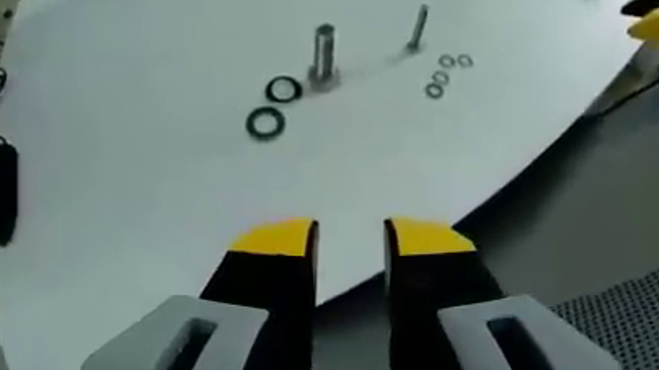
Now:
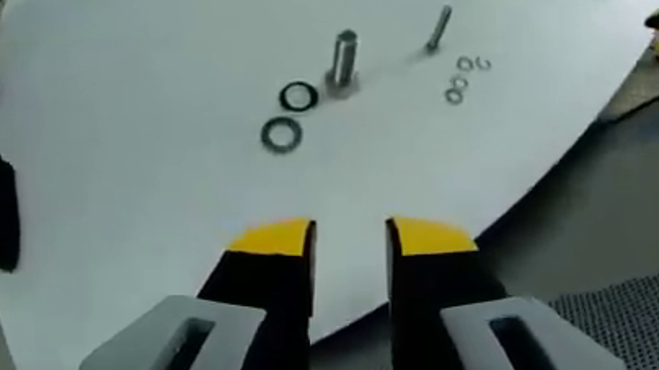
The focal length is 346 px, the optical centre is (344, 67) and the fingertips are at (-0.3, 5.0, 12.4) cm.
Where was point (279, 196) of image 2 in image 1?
[265, 182]
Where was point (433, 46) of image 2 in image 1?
[414, 44]
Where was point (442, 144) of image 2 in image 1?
[422, 135]
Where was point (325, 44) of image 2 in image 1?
[311, 44]
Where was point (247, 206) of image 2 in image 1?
[234, 192]
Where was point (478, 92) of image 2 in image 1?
[460, 87]
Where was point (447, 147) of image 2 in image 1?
[427, 138]
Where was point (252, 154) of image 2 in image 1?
[237, 142]
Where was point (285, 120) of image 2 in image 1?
[269, 110]
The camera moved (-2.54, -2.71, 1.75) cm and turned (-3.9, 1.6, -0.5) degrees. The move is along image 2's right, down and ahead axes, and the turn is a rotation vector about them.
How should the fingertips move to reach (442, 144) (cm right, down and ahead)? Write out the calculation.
Same point in image 1: (422, 135)
Lens distortion: small
With the camera's turn undone = (422, 135) rotated by (3.9, -1.6, 0.5) degrees = (411, 111)
Shift in y = 111 − 144 = -33 px
Pixels from centre = 111 − 67 = 44 px
Depth = (focal length × move down − pixels from centre × move ahead) / shift = (346 × (-2.71) − 44 × 1.75) / (-33) = (-937.66 − 77) / (-33) = -1014.66 / (-33) = 30.7 cm
Right of the camera ≈ 9.1 cm
Down from the camera ≈ 7.2 cm
Offset = (right, down, depth) − fingertips = (9.1, 7.2, 30.7) − (-0.3, 5.0, 12.4) = (9.4, 2.2, 18.3) cm
Between the fingers? no
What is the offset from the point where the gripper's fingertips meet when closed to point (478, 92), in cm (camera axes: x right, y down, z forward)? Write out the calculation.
Same point in image 1: (460, 87)
Lens distortion: too large to triangulate
Estimated depth ≈ 34.2 cm
Right of the camera ≈ 14.1 cm
Down from the camera ≈ 2.6 cm
Offset = (right, down, depth) − fingertips = (14.1, 2.6, 34.2) − (-0.3, 5.0, 12.4) = (14.4, -2.4, 21.8) cm
Between the fingers? no
